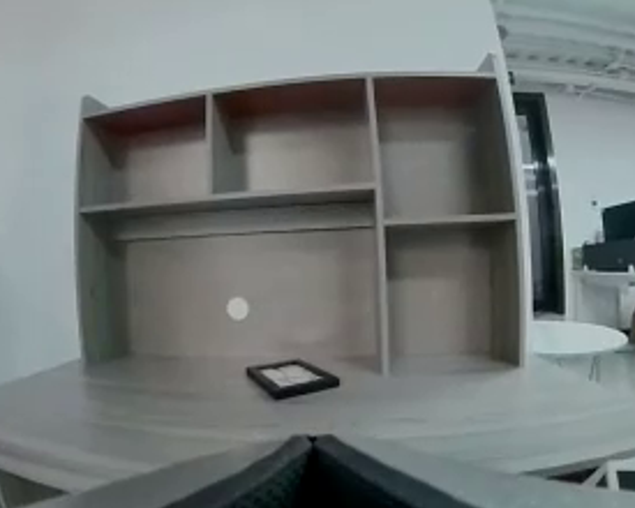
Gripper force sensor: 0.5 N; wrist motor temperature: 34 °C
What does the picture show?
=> A greyish wooden desk with an empty hutch of open compartments against a white wall, with a small black-framed object lying on the desktop and a round white table in the background.
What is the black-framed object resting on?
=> It is resting on a greyish wooden desktop.
what depth is the surface at (165, 54) at
(Unit: centimetres) Round it. Reply in plain English.
=> Approximately 78 cm.
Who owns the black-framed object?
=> Can't tell from the photo.
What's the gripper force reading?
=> 0.5 N
